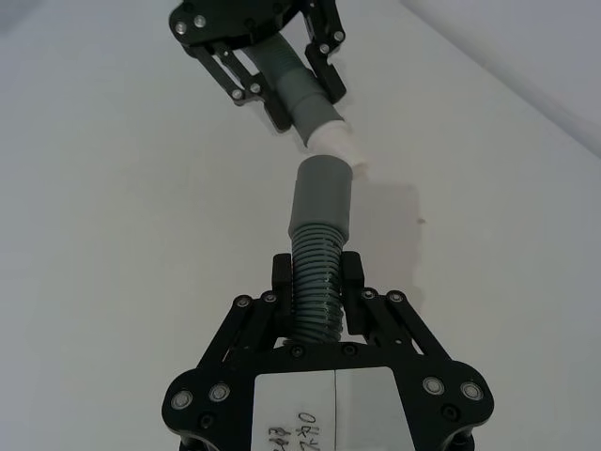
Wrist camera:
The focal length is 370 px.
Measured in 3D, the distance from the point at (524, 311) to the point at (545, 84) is eighteen centimetres.
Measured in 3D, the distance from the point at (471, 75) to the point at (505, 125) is five centimetres.
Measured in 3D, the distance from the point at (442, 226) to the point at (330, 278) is ten centimetres.
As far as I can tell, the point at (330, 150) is eighteen centimetres from the camera.
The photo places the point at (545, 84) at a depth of twenty-eight centimetres.
